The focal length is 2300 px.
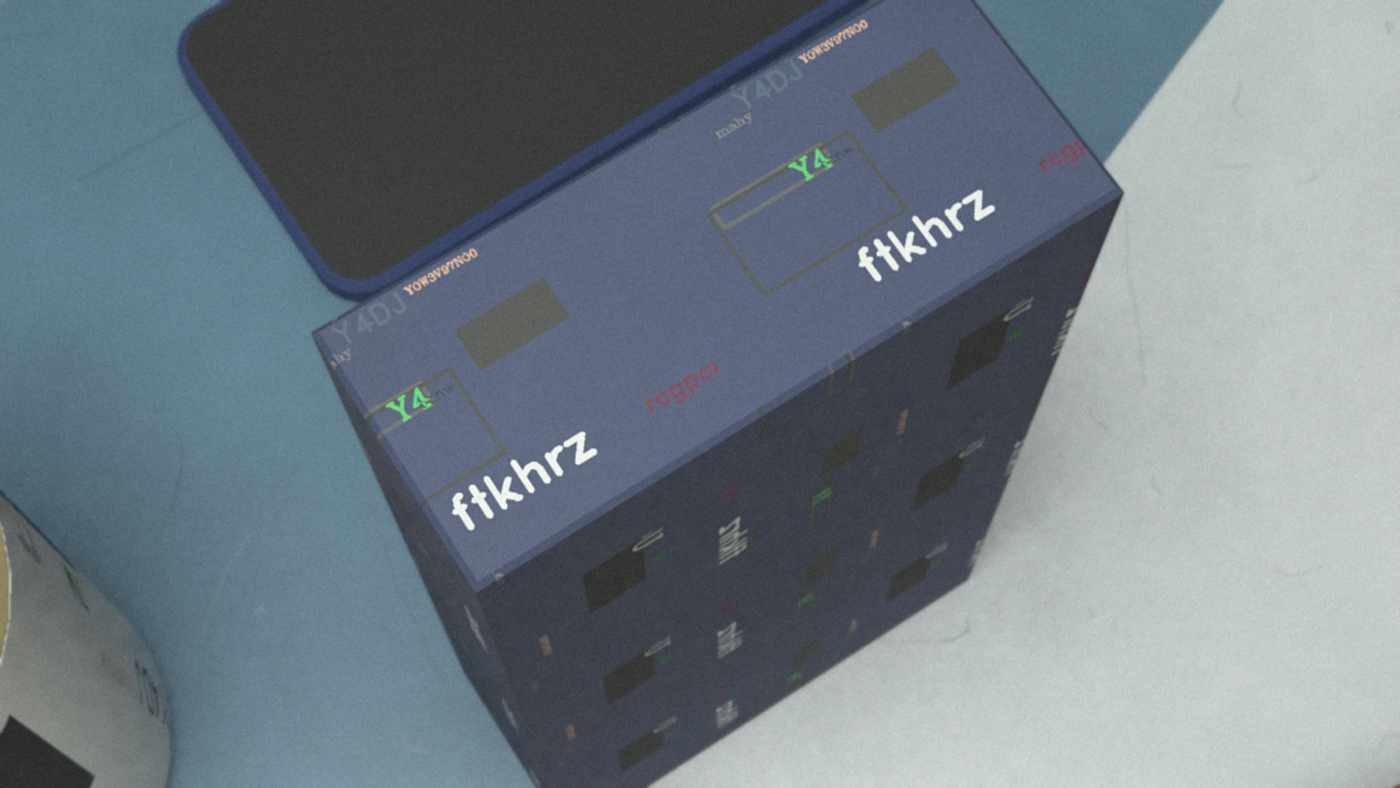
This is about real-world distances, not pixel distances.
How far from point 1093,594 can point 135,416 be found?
18.4cm

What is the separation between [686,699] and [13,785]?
103mm

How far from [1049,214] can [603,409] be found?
5.6 cm

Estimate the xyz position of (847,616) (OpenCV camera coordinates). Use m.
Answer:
(0.025, 0.037, 0.386)

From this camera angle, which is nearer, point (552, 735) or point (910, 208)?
point (910, 208)

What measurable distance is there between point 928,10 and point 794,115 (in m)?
0.021

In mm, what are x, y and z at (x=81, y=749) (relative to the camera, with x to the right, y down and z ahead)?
(-96, 55, 358)

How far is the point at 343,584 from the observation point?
0.427m

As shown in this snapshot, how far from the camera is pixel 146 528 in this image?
16.96 inches

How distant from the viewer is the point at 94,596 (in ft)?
1.250

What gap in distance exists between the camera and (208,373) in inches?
17.37

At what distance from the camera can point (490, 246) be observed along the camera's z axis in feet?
0.861

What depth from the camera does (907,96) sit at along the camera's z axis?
26.9 cm

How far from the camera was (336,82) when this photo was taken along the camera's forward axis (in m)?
0.453

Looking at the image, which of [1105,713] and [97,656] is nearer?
[97,656]

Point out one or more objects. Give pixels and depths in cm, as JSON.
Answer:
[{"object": "box", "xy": [731, 388], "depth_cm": 25.6}]

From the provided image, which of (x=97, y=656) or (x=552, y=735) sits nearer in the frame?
(x=552, y=735)

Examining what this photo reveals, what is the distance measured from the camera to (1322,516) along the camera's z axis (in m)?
0.431
